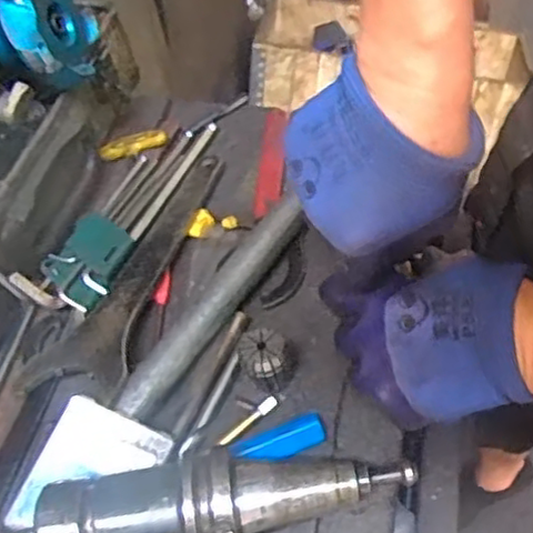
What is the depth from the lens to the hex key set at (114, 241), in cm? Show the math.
Opposite edges: (17, 296), (218, 128)
Actual size across the view ≈ 20.1 cm
Size in pixels = √((218 - 17)² + (296 - 128)²) = 262 px
Focal length ≈ 710 px
Distance from the camera = focal length · actual size / size in pixels = 710 · 20.1 / 262 = 54.5 cm
